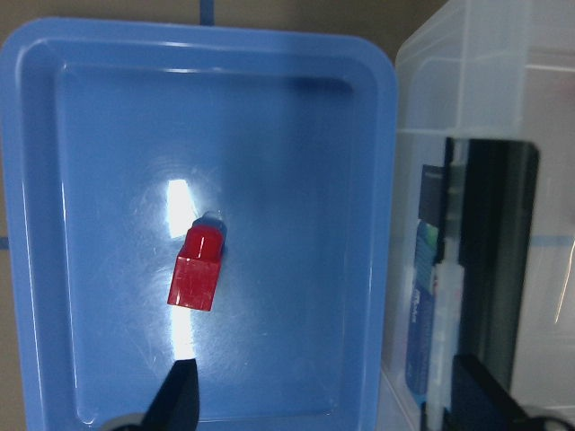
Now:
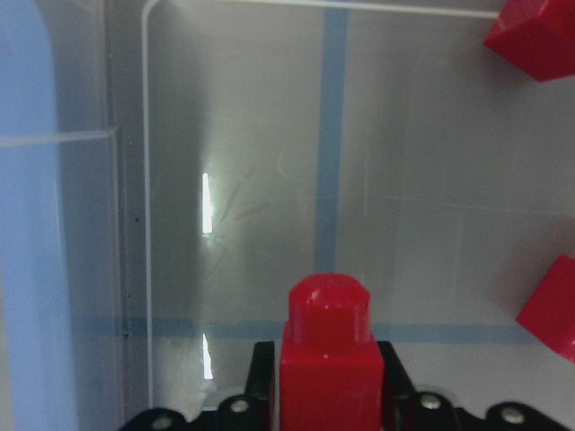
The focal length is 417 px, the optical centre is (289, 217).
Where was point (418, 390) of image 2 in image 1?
on the gripper
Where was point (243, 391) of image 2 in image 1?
on the gripper
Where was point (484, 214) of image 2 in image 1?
out of view
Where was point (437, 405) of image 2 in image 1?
on the gripper
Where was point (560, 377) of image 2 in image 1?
out of view
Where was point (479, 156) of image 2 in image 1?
out of view
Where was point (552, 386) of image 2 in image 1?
out of view
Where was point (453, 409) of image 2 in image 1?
on the gripper
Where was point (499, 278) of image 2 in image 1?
out of view
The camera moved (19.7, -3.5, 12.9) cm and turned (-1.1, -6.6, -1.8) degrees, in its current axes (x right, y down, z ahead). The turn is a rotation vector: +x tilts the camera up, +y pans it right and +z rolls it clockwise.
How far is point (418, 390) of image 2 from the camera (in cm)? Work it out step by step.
In image 1: it moves with the camera, so can't triangulate
Depth ≈ 12.1 cm
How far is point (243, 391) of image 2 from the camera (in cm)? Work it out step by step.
In image 1: it moves with the camera, so can't triangulate
Depth ≈ 12.5 cm
